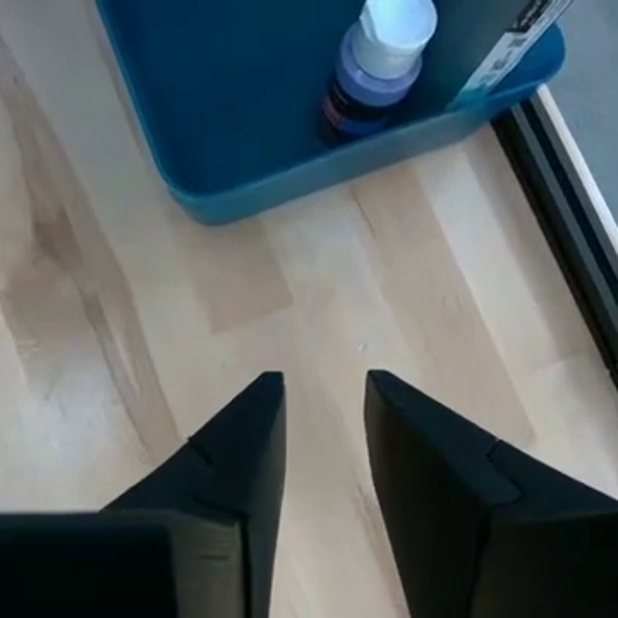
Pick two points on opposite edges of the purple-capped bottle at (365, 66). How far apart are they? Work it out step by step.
Actual size ≈ 3.1 cm
Edge pixels: (338, 57), (413, 83)
Size in the image = √((413 − 338)² + (83 − 57)²) = 79 px
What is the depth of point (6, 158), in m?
0.28
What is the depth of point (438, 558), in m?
0.07
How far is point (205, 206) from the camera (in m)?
0.23
